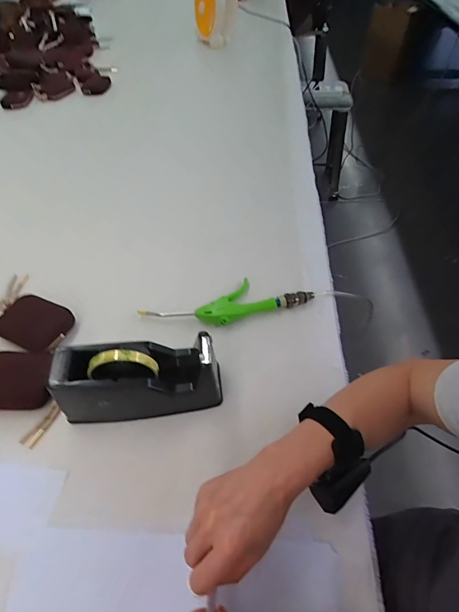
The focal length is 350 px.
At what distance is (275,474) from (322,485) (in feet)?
0.23

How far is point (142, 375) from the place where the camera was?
42.0 cm

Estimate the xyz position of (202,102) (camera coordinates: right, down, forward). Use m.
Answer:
(-0.111, -0.837, 1.451)

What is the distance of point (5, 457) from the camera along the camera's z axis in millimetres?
436

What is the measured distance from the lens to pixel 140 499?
0.40 m

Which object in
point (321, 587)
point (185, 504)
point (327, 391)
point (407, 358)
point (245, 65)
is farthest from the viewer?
point (407, 358)

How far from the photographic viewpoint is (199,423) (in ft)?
1.50

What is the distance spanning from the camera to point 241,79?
133.0 cm

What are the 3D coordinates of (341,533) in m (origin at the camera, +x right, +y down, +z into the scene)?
(0.122, 0.246, 0.380)

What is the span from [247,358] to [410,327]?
1.57 m

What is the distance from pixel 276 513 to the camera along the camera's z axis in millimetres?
315

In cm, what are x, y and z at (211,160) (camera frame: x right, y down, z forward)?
(-6.6, -53.4, 129.3)

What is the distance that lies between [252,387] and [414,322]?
1642 mm

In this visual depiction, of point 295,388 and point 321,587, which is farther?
point 295,388

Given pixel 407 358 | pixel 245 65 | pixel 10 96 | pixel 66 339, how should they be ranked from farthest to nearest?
pixel 407 358 > pixel 245 65 > pixel 10 96 > pixel 66 339

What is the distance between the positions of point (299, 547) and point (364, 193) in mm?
2100

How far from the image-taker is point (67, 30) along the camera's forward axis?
1.33 metres

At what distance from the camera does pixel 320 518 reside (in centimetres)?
38.9

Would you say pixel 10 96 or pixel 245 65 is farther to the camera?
pixel 245 65

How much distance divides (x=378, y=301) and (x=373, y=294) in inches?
2.20

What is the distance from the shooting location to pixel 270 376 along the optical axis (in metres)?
0.50

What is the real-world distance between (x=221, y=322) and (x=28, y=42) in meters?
1.49
